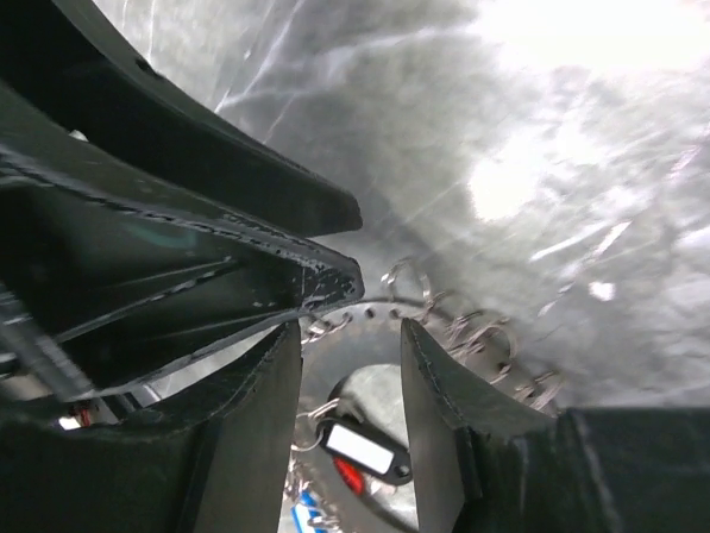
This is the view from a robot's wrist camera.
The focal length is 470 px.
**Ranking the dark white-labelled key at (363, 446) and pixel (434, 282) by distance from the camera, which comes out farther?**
dark white-labelled key at (363, 446)

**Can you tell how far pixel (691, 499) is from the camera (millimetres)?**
29

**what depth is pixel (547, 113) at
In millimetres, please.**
136

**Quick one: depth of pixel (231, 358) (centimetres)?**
26.9

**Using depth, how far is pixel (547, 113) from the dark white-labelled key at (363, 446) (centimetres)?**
15.6

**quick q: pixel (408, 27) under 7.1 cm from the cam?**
no

